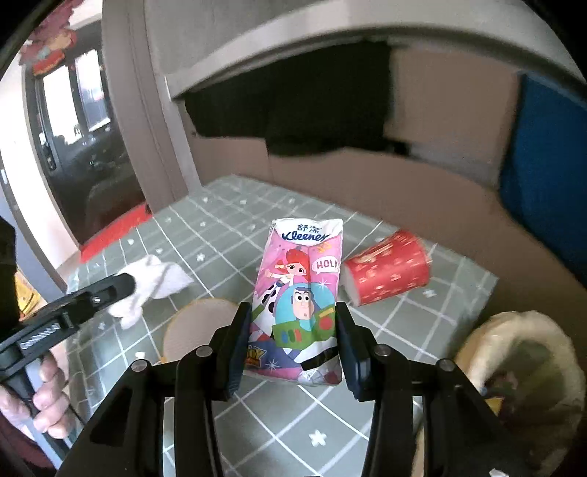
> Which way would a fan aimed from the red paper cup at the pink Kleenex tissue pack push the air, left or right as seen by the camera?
left
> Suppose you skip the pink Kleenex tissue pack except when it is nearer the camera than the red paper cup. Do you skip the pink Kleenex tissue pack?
no
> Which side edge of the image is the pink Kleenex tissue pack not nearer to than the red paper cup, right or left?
right
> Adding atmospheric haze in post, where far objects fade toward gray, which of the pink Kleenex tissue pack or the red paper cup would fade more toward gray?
the red paper cup
